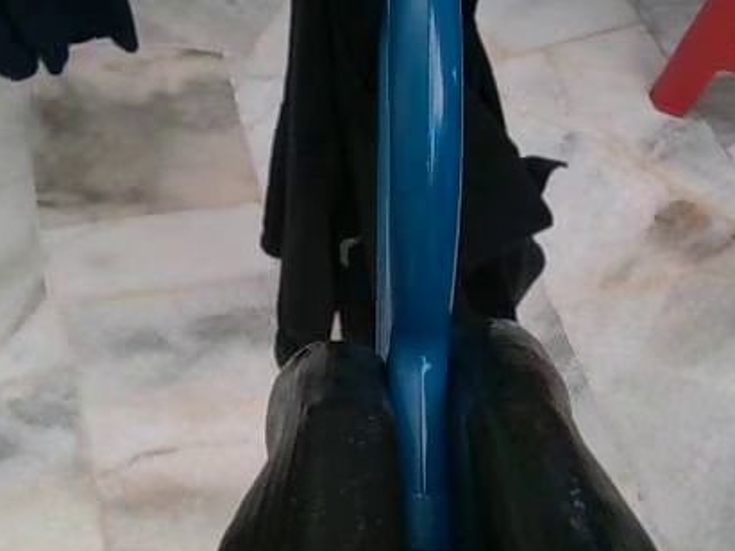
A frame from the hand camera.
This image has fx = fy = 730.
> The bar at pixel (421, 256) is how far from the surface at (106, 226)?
97.3 cm
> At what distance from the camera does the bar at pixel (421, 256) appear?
8.7 cm
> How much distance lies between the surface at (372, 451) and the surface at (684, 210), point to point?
101.2 cm
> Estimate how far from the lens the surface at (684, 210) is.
98.3 cm
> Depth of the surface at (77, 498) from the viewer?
81.3 cm
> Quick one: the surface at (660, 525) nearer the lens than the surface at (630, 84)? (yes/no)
yes
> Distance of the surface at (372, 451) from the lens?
6.9 cm
